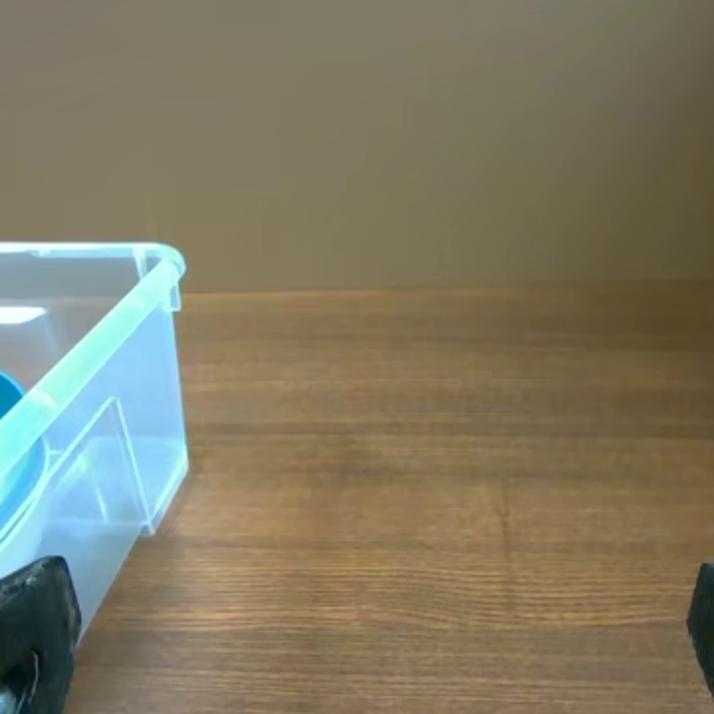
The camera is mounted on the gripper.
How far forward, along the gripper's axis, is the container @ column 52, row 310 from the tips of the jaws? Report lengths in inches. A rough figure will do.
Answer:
Ignoring sideways offset, the container @ column 52, row 310 is ahead of the fingertips along the tool axis by 11 in.
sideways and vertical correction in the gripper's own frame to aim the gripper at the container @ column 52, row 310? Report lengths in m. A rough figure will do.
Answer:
Aligning the claw with the container @ column 52, row 310 in the tool frame takes 0.21 m left and 0.06 m down.
